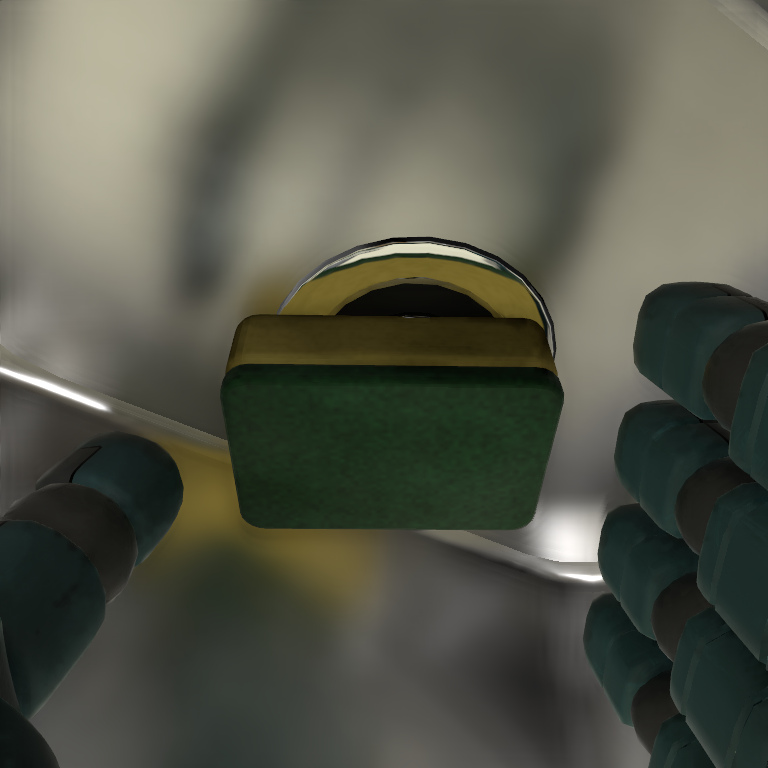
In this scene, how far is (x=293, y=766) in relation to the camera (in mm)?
197

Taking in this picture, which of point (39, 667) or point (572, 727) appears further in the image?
point (572, 727)

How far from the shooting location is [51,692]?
123mm

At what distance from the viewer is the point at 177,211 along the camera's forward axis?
0.188m

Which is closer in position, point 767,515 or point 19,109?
point 767,515

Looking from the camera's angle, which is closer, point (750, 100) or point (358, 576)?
point (750, 100)

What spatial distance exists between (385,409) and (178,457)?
0.086 metres

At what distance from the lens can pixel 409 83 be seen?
167 millimetres

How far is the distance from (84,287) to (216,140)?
0.063 m

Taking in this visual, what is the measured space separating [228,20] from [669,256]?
0.432 ft

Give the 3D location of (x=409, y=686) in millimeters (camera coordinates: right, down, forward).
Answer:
(8, 101, 231)

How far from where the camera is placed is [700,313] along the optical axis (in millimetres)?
134

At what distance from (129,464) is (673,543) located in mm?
124

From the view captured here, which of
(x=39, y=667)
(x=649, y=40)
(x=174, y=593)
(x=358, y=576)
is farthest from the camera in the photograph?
(x=358, y=576)

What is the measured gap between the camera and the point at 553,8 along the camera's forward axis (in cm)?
15.6

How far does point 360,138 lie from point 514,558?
0.612 ft

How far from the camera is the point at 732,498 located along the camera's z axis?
0.409ft

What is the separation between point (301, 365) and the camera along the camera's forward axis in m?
0.190

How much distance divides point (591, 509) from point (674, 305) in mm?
147

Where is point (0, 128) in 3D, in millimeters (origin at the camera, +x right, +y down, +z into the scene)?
(-95, -63, 173)

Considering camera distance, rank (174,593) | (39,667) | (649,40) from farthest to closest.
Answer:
(174,593) > (649,40) > (39,667)

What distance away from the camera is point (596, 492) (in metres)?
0.265

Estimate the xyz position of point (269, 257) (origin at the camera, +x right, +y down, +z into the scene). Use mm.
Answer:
(-32, -36, 197)
